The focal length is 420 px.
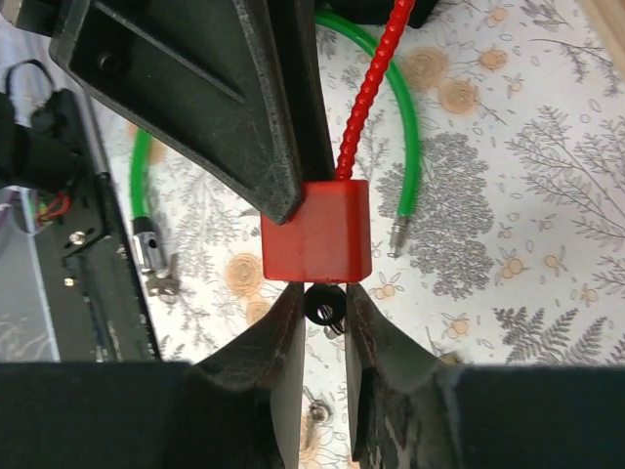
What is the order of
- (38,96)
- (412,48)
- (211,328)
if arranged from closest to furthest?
1. (412,48)
2. (211,328)
3. (38,96)

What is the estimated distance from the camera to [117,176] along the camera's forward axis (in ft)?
1.542

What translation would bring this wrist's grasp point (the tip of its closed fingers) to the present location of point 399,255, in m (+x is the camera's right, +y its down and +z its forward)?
(0.065, -0.003, 0.187)

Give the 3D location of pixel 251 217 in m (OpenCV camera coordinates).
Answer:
(-0.056, -0.016, 0.395)

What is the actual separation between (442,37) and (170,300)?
34.5 cm

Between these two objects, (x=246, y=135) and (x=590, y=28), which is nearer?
(x=246, y=135)

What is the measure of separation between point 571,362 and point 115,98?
0.309 meters

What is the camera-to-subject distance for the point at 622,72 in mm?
288

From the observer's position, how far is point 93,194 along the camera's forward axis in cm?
46.6

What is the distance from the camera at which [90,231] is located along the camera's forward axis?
46.6cm

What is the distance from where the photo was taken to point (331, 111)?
37.8 cm

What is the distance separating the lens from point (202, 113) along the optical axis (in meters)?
0.129

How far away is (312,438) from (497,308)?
0.181m

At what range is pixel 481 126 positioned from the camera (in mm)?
326

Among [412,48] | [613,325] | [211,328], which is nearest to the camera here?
[613,325]

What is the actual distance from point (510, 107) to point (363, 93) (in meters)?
0.243

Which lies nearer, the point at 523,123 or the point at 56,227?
the point at 523,123

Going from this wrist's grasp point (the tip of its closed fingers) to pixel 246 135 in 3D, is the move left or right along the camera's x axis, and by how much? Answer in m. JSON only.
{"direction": "left", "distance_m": 0.024}

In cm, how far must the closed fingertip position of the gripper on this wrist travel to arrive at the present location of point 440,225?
20.5

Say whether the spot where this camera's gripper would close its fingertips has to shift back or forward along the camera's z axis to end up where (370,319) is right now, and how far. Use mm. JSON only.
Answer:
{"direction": "back", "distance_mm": 44}

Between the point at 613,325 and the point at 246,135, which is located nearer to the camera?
the point at 246,135

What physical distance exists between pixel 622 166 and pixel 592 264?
72mm

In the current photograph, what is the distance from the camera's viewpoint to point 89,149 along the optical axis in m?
0.483

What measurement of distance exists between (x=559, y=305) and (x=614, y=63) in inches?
7.02

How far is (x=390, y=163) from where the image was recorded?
35.1cm

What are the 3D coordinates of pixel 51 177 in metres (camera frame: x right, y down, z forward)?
(-0.278, -0.061, 0.458)

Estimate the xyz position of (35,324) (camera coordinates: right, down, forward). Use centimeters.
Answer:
(-31.2, 10.2, 48.3)
